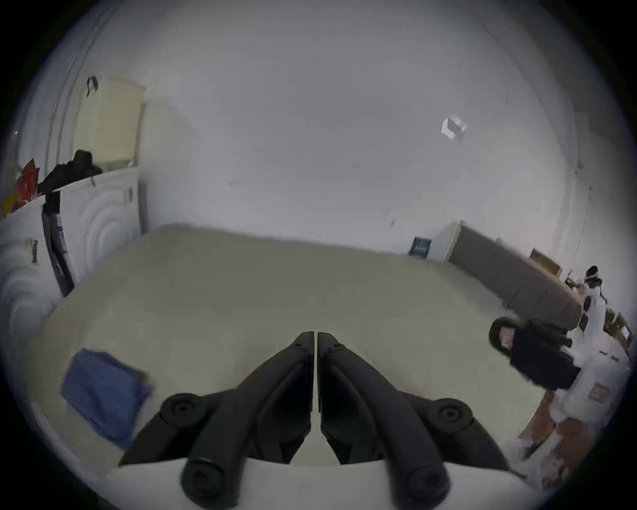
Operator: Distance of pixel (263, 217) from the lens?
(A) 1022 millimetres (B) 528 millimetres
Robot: (A) 1022 millimetres
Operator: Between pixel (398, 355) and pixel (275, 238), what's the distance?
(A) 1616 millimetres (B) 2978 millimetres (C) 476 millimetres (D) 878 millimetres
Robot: (D) 878 millimetres
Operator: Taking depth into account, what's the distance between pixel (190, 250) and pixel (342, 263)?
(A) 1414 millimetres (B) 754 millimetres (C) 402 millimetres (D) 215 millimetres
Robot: (B) 754 millimetres
